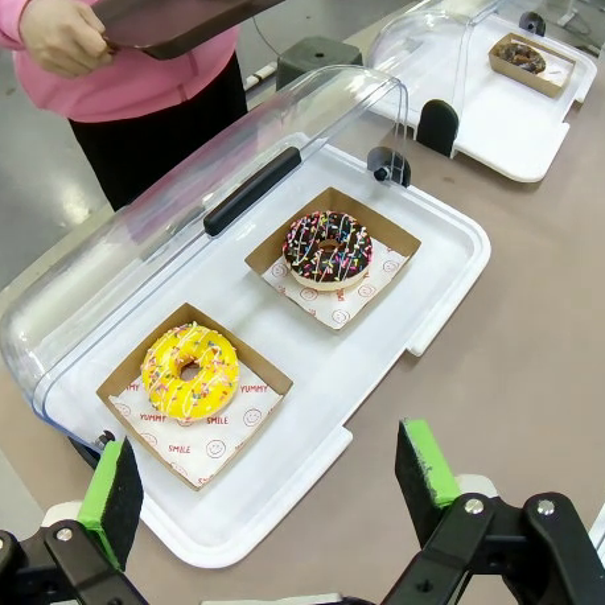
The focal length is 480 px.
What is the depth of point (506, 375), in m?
0.431
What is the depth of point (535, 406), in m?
0.410
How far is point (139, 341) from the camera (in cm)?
48.7
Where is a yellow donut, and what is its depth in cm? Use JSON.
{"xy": [193, 344], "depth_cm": 44.8}
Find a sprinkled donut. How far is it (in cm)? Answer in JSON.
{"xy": [325, 245], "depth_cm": 48.7}
